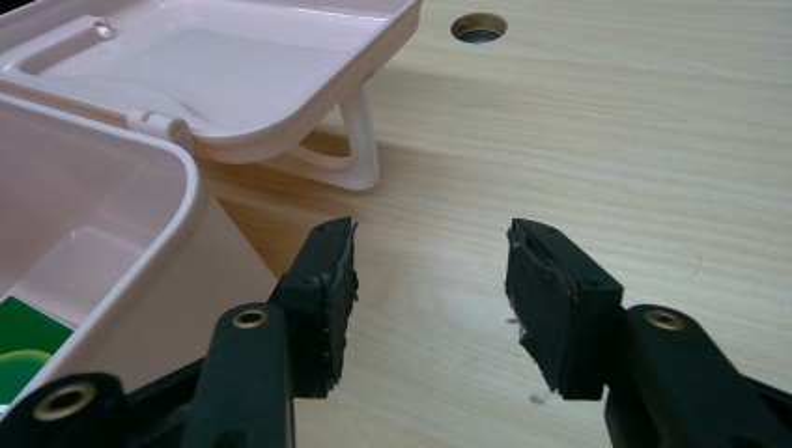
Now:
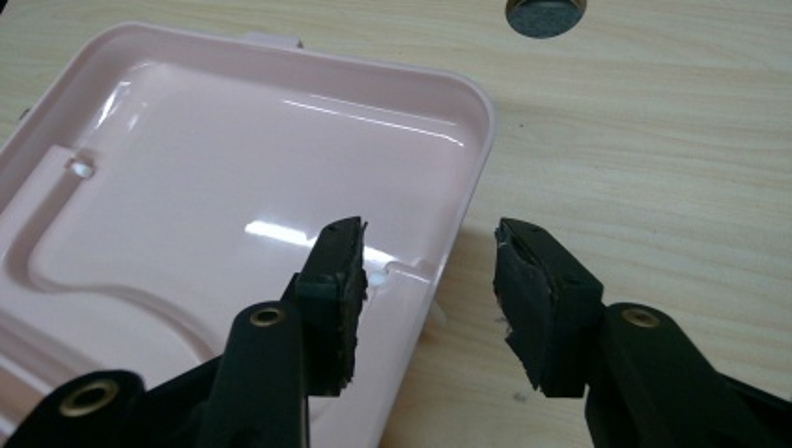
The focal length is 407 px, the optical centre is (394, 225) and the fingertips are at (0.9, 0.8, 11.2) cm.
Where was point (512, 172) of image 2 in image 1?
[447, 115]
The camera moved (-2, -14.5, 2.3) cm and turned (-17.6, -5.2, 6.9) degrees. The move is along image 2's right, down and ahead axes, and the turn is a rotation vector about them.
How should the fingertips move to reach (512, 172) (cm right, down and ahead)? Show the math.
Match in image 1: (447, 115)
Lens distortion: small
With the camera's turn undone = (447, 115) rotated by (17.6, 5.2, -6.9) degrees = (472, -49)
Shift in y = -49 − 172 = -221 px
Pixels from centre = -49 − 225 = -274 px
Depth = (focal length × move down − pixels from centre × move ahead) ÷ shift = (407 × (-14.5) − (-274) × 2.3) ÷ (-221) = (-5901.5 − (-630.2)) ÷ (-221) = -5271.3 ÷ (-221) = 23.9 cm
Right of the camera = (x − centre x) × depth ÷ focal length = (512 − 394) × 23.9 ÷ 407 = 6.9 cm
Down from the camera = (y − centre y) × depth ÷ focal length = (172 − 225) × 23.9 ÷ 407 = -3.1 cm
Offset = (right, down, depth) − fingertips = (6.9, -3.1, 23.9) − (0.9, 0.8, 11.2) = (6.0, -3.9, 12.7) cm
Is that point where the fingertips would close? no
